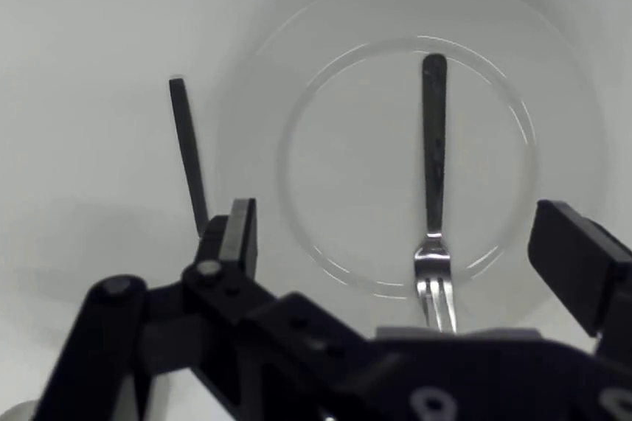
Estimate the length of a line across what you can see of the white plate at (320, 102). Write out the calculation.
Actual size ≈ 25.5 cm
Edges: (217, 161), (606, 144)
Size in the image = √((606 − 217)² + (161 − 144)²) = 389 px
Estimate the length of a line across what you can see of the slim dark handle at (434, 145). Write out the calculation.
Actual size ≈ 12.2 cm
Edges: (434, 54), (434, 234)
Size in the image = 234 − 54 = 180 px
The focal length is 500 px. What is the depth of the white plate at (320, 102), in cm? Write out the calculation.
Depth = focal length × actual size ÷ size in the image = 500 × 25.5 ÷ 389 = 32.8 cm
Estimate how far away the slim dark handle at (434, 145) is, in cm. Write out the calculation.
Depth = focal length × actual size ÷ size in the image = 500 × 12.2 ÷ 180 = 33.9 cm
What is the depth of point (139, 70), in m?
0.348
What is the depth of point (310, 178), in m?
0.347
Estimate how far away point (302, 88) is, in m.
0.332
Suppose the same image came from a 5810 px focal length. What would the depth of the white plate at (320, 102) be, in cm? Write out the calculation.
Depth = focal length × actual size ÷ size in the image = 5810 × 25.5 ÷ 389 = 380.9 cm
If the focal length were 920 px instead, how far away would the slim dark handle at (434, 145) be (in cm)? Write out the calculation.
Depth = focal length × actual size ÷ size in the image = 920 × 12.2 ÷ 180 = 62.4 cm
